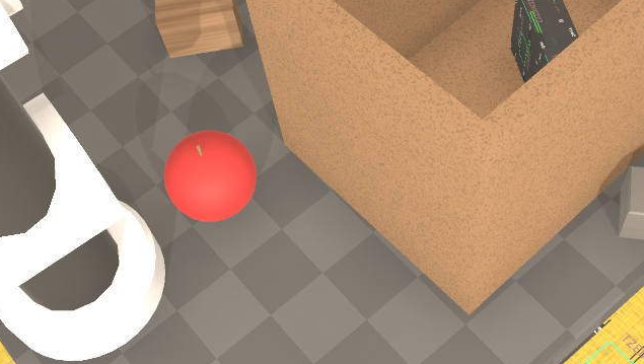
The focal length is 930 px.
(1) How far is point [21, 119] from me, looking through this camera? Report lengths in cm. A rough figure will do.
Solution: 47cm
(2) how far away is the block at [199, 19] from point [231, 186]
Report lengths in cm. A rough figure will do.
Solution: 16cm
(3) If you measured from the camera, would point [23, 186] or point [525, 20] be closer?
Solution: point [23, 186]
